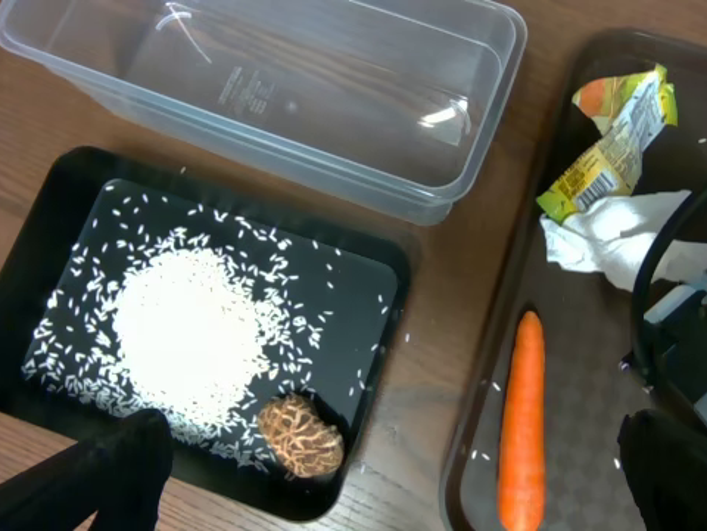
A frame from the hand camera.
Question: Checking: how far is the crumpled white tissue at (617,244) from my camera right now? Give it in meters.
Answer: It's roughly 0.308 m from the lens.

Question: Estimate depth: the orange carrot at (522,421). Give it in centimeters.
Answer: 30.6 cm, roughly.

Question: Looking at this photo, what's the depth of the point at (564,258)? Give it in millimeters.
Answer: Estimated at 329 mm.

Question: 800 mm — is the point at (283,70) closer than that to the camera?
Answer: Yes

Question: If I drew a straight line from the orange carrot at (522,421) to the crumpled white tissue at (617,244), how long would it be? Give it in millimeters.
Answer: It's about 135 mm.

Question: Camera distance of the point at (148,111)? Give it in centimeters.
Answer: About 34.0 cm from the camera.

